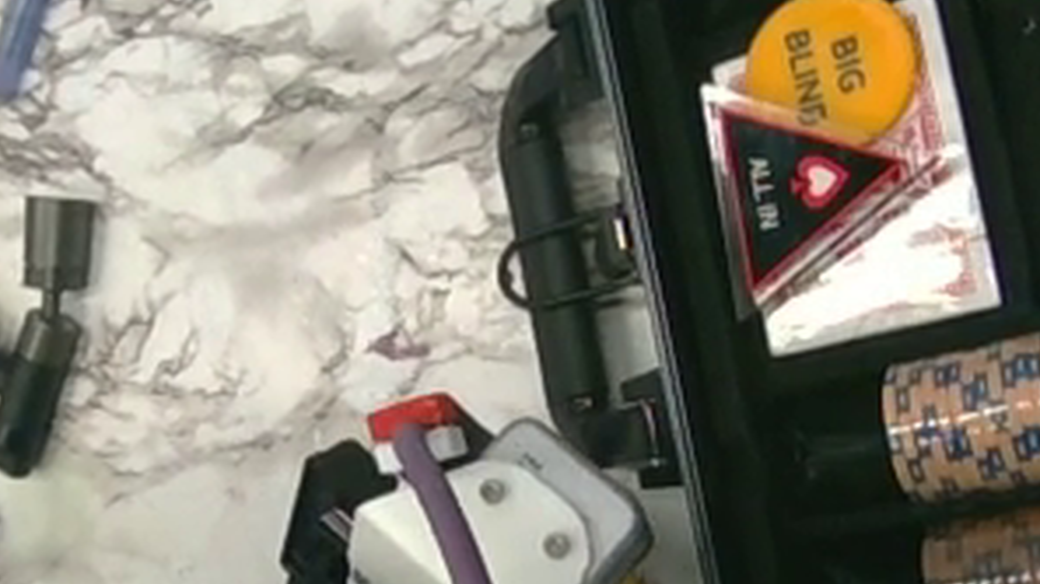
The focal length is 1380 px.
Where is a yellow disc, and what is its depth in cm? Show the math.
Position in the image: (831, 50)
Endpoints: (763, 22), (913, 97)
Size in pixels = sqrt((913 - 763)^2 + (97 - 22)^2) = 168 px
Real size: about 4.9 cm
Distance from the camera = focal length * real size / size in pixels = 1380 * 4.9 / 168 = 40.3 cm
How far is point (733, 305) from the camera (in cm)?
40.6
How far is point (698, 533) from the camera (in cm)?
39.9
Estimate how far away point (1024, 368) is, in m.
0.352
